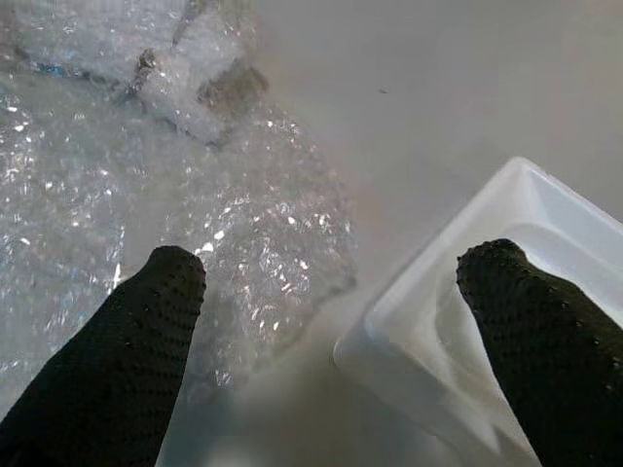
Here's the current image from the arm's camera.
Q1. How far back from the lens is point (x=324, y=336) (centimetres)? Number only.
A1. 12.3

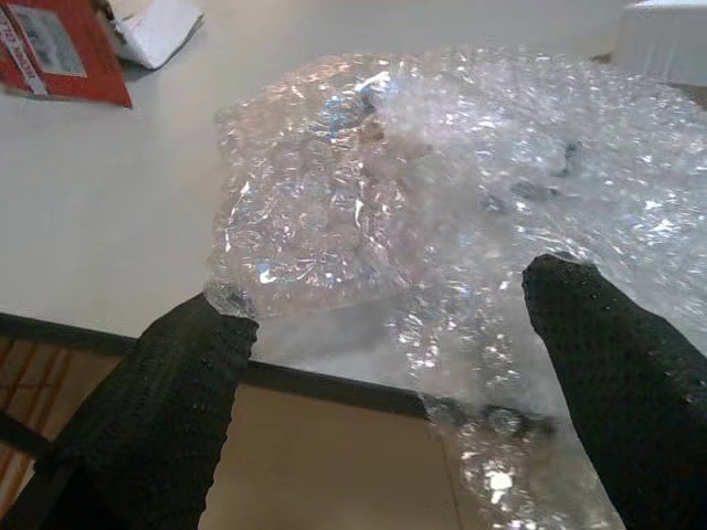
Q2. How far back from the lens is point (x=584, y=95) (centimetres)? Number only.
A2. 15.1

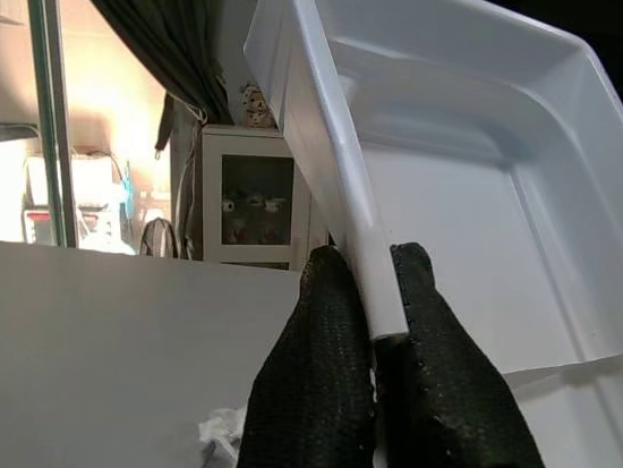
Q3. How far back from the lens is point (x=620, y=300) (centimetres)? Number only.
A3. 15.4

